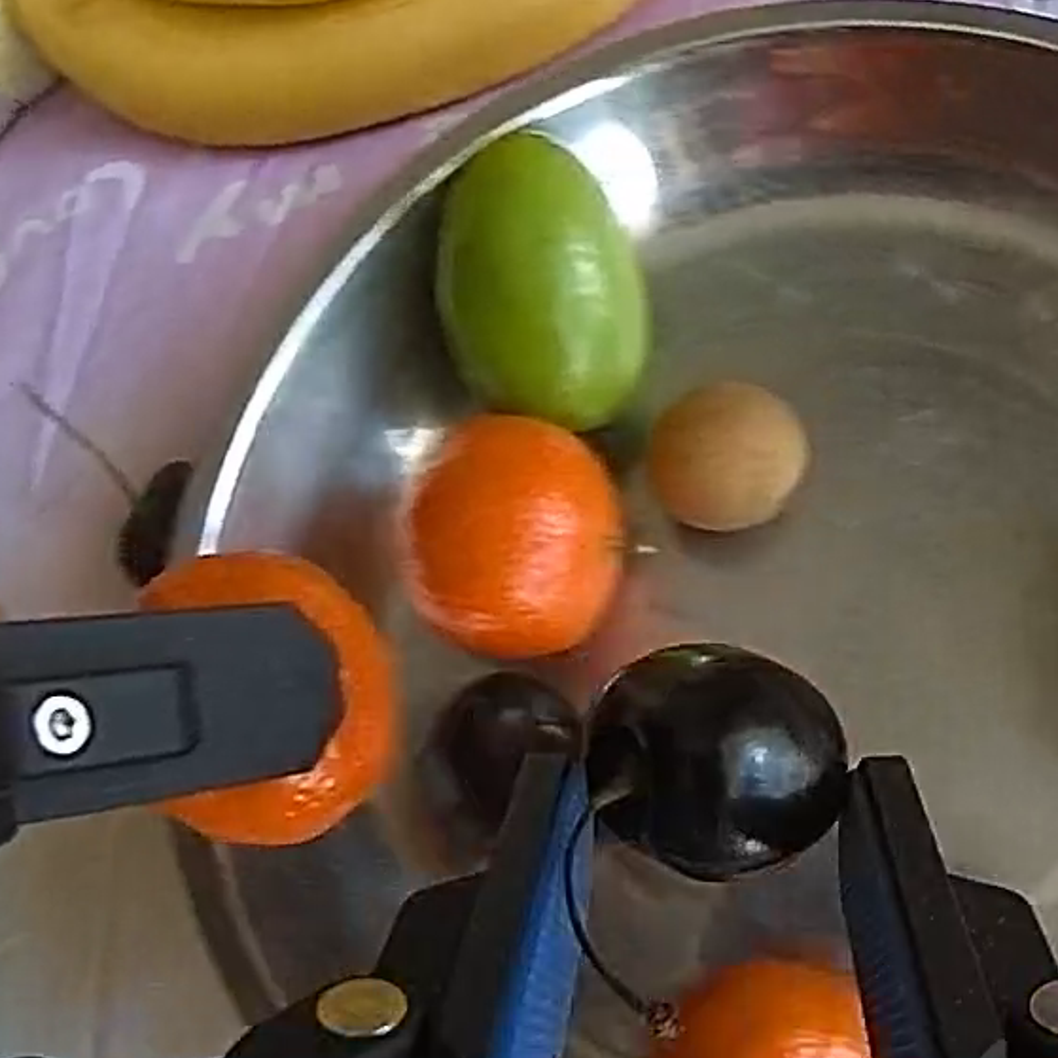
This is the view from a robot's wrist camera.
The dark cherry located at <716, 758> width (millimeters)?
27 millimeters
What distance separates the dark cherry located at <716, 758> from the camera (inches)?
4.4 inches
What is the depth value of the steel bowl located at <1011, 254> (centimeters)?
22.6 centimeters
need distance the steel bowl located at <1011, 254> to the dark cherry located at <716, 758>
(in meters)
0.148 meters
